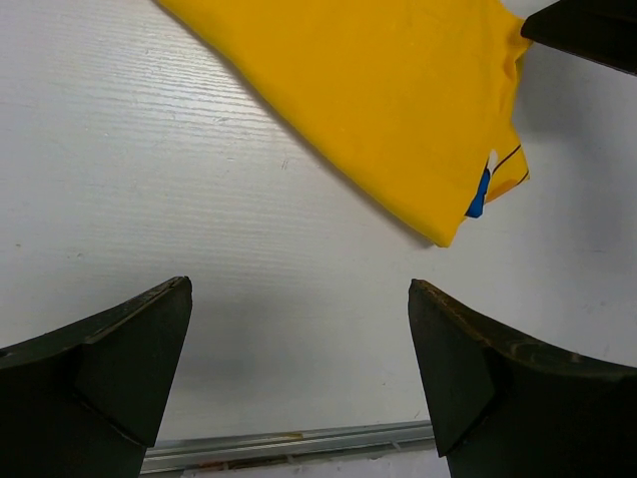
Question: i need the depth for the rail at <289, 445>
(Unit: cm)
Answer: 30.4 centimetres.

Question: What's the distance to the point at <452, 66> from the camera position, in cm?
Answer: 27.3 centimetres.

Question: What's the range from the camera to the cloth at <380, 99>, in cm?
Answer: 26.0 centimetres.

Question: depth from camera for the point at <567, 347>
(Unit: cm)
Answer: 37.0 centimetres.

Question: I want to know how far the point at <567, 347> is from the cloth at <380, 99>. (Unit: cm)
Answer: 29.5 centimetres.

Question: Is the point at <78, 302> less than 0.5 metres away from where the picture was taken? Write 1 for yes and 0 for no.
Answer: 1

